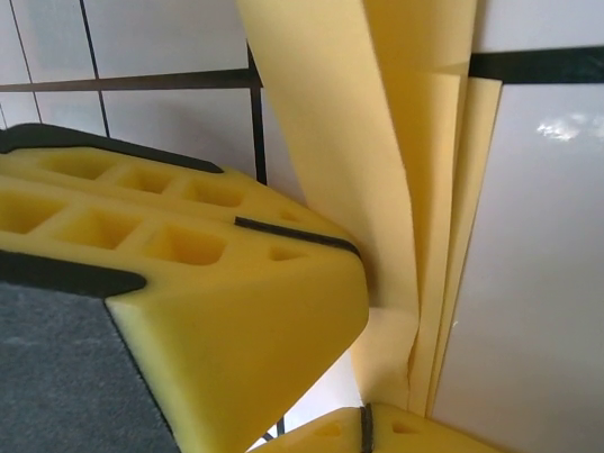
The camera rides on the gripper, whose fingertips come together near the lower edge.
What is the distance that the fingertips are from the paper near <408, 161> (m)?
0.057 m.
